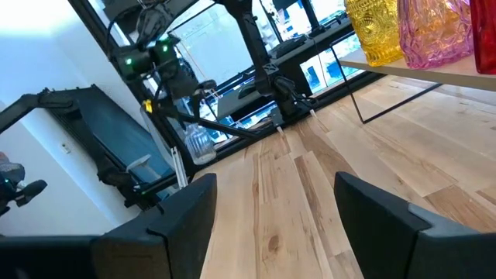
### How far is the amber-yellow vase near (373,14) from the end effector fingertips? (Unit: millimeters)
301 mm

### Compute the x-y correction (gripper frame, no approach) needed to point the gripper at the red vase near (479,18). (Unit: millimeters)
141 mm right, 73 mm up

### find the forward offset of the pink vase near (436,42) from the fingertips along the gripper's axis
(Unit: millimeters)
149 mm

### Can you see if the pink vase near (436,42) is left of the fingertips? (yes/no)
no

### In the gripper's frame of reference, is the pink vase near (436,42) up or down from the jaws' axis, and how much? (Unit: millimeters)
60 mm up

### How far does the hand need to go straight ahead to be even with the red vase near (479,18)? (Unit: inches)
3.6 in

